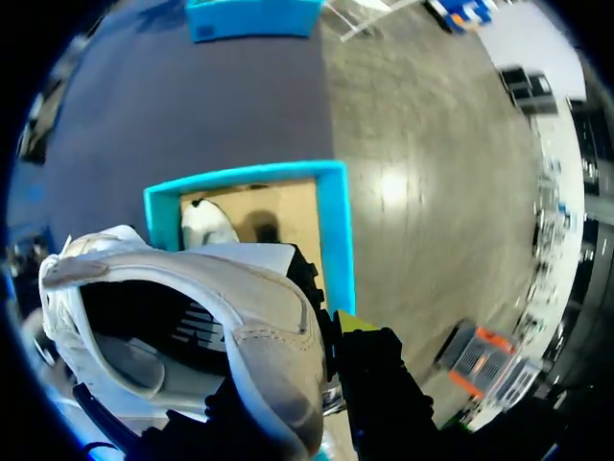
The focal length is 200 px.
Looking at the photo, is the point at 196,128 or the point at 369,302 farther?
the point at 369,302

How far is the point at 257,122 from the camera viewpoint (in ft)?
1.17

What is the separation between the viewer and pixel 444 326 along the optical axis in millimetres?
2040

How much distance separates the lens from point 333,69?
1.10 metres

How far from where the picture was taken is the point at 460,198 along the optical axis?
1706 mm

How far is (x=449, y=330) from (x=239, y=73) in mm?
3129

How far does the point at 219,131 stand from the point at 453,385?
17.407 ft

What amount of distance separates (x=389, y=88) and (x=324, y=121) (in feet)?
4.55

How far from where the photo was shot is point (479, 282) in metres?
2.17

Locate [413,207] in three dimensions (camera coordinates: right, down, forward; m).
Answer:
(0.750, -0.230, 1.508)

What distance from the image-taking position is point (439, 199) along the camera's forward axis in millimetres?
1601

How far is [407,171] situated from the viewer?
143.4cm

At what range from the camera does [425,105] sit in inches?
54.85

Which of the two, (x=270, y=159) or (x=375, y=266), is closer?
(x=270, y=159)

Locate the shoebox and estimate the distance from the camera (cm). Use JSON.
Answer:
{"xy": [330, 230], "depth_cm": 37.4}

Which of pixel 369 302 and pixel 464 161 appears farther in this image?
pixel 464 161

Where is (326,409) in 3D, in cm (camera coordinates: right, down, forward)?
(5.1, 140.6, 119.2)

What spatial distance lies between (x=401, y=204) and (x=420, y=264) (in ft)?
1.98

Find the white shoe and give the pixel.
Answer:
(249, 316)
